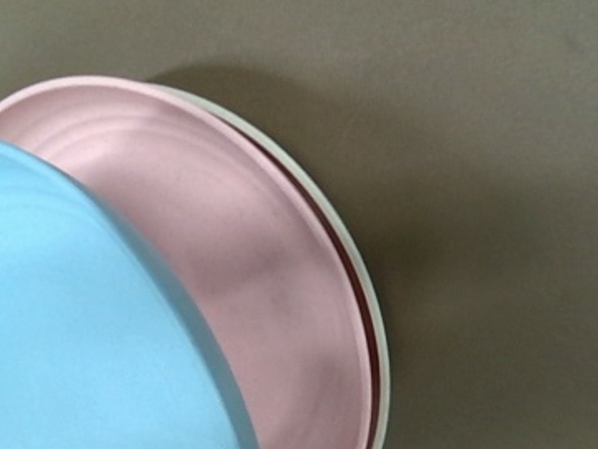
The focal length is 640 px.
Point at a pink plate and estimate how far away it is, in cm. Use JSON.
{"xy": [267, 262], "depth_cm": 22.3}
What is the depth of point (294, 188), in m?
0.210
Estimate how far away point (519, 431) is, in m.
0.226
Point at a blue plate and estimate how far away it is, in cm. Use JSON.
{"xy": [43, 433], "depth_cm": 21.2}
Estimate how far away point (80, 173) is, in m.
0.245
